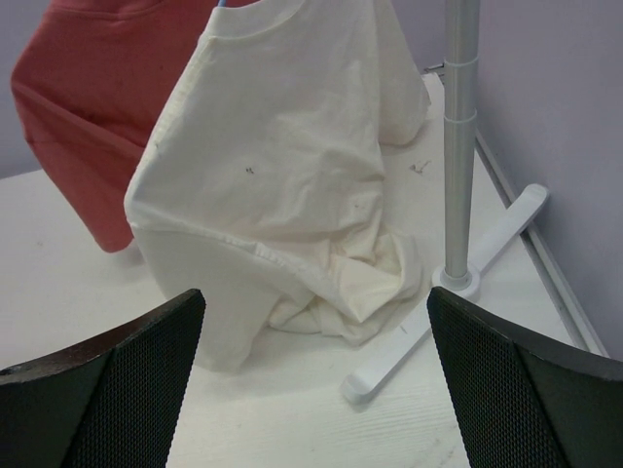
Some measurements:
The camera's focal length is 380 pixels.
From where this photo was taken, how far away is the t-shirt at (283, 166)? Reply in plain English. Approximately 395mm.
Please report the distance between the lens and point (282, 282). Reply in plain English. Estimated at 398mm.
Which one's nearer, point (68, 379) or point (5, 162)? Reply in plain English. Point (68, 379) is closer to the camera.
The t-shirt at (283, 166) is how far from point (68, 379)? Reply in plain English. Roughly 340mm.
